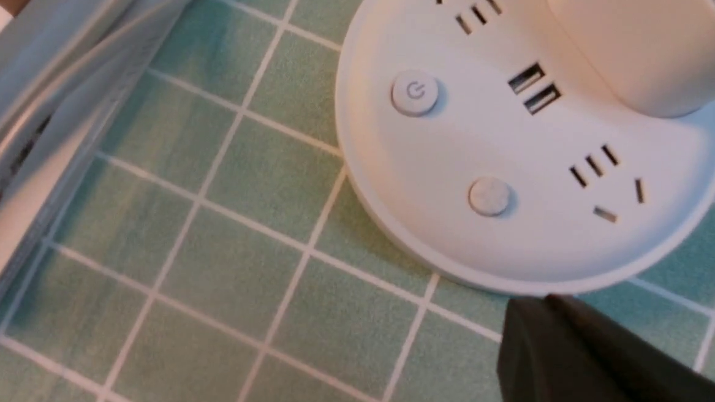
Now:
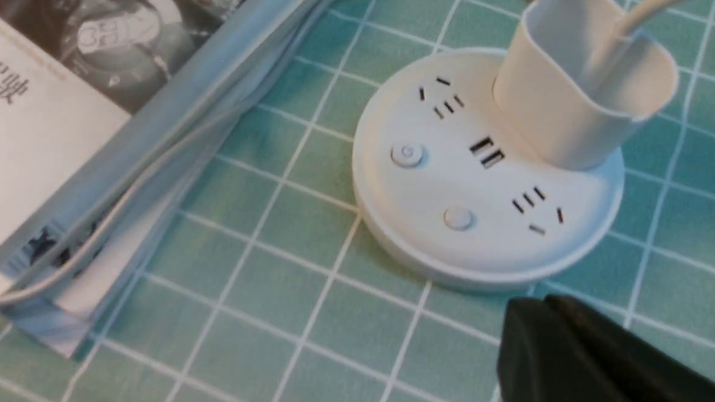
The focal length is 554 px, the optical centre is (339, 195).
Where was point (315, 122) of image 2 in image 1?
[289, 22]
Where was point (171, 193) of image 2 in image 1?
[82, 130]
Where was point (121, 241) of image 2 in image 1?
[17, 197]
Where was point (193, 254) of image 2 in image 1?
[120, 214]
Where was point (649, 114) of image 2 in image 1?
out of view
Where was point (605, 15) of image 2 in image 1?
out of view
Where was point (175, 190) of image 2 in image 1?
[88, 126]
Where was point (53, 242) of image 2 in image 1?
out of view
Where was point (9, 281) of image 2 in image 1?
out of view
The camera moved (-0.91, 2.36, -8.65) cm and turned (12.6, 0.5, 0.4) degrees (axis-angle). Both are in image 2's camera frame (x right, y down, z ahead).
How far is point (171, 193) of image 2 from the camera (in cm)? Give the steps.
Same point in image 1: (82, 130)
Lens distortion: small
Corrected for the turn = (82, 130) rotated by (-12.6, -0.5, -0.4) degrees = (76, 254)
Shift in x = 76 - 171 = -95 px
Pixels from centre = 76 - 339 = -263 px
Depth = (focal length · move right - pixels from centre · move ahead) / shift = (554 · (-0.91) - (-263) · (-8.65)) / (-95) = (-504.14 - 2274.95) / (-95) = -2779.09 / (-95) = 29.3 cm
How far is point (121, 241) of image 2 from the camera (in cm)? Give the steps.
Same point in image 1: (17, 197)
Lens distortion: small
Corrected for the turn = (17, 197) rotated by (-12.6, -0.5, -0.4) degrees = (2, 324)
Shift in x = 2 - 121 = -119 px
Pixels from centre = 2 - 339 = -337 px
Depth = (focal length · move right - pixels from centre · move ahead) / shift = (554 · (-0.91) - (-337) · (-8.65)) / (-119) = (-504.14 - 2915.05) / (-119) = -3419.19 / (-119) = 28.7 cm
